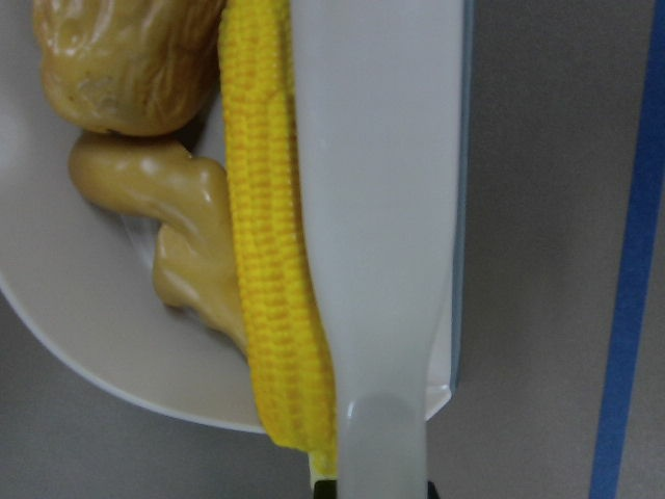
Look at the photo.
How far does point (417, 87) lie from the point of view of this shot?
a) 106 mm
b) 208 mm
a
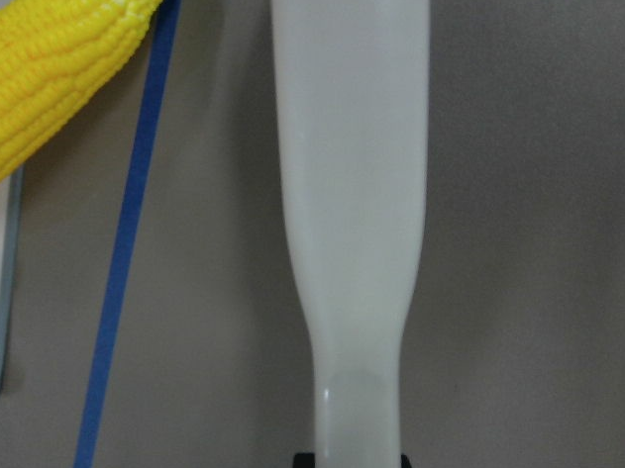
How far does point (396, 332) lie from the point of view of this shot?
a) 46 mm
b) 76 mm
c) 28 mm
d) 123 mm
d
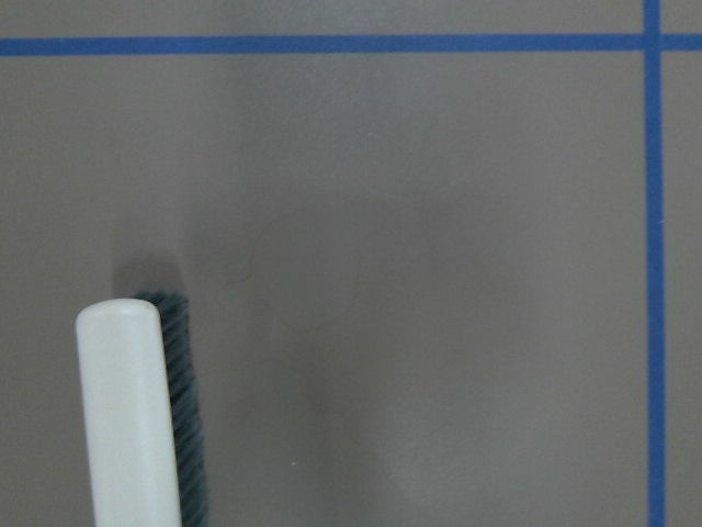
How far does point (128, 149) lie from the point of view of this shot?
a) 1381 mm
b) 628 mm
c) 130 mm
d) 286 mm
d
